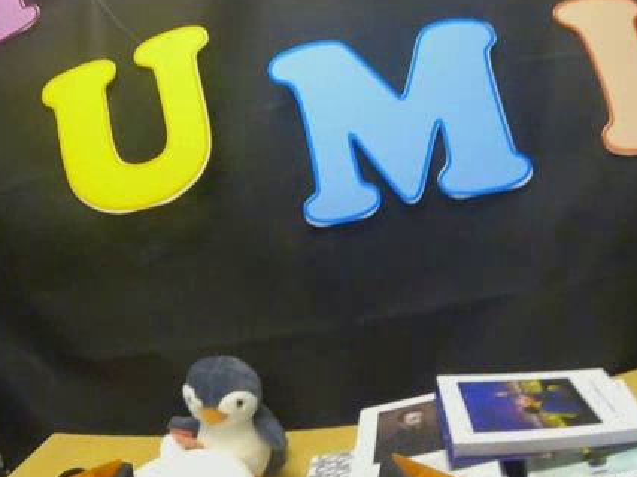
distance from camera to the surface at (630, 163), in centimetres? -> 63.6
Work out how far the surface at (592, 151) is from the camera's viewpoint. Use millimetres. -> 648
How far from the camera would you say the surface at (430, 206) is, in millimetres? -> 710
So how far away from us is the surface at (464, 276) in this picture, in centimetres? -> 71.5
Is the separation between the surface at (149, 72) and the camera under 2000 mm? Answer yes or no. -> Yes.
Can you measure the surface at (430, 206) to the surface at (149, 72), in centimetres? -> 53.0
